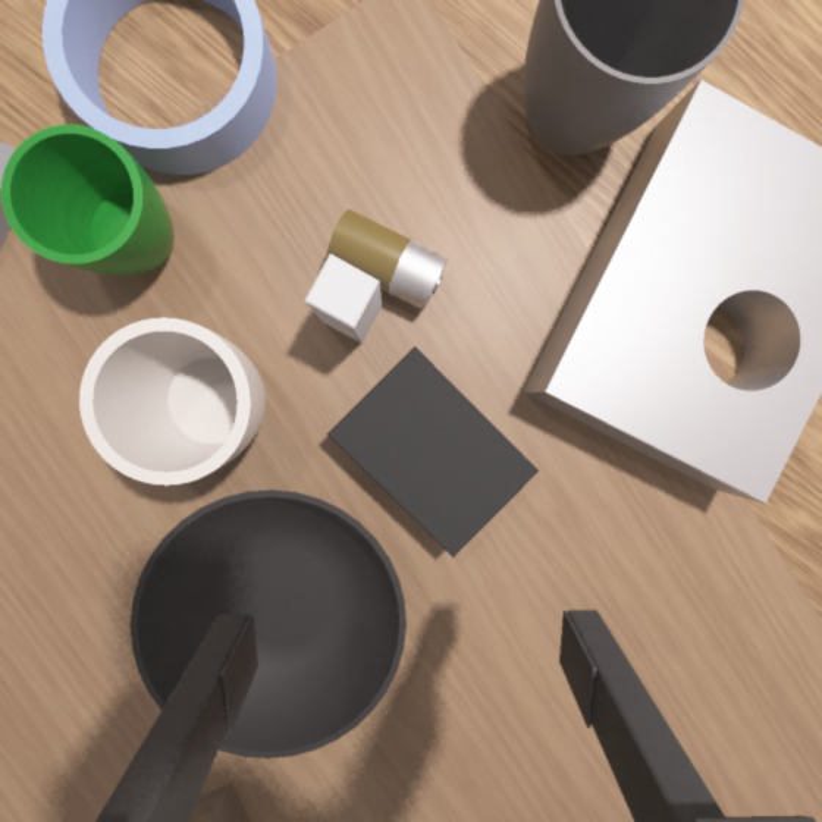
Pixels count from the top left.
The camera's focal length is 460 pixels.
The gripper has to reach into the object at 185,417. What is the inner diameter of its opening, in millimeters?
54
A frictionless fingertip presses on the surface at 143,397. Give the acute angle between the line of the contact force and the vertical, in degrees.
79
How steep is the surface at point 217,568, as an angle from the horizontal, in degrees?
31
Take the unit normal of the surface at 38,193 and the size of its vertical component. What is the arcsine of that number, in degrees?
6
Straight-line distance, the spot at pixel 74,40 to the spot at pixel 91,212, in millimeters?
71
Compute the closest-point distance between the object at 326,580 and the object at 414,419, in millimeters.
18
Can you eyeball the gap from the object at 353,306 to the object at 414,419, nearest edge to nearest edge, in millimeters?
20
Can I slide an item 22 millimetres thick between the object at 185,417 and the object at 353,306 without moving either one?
Yep
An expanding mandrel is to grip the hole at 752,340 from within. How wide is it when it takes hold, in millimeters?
45
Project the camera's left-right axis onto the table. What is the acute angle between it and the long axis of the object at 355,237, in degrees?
25
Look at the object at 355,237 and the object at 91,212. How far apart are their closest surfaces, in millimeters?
70
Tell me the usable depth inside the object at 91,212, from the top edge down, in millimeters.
38
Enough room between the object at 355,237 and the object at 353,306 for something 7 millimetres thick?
Nope
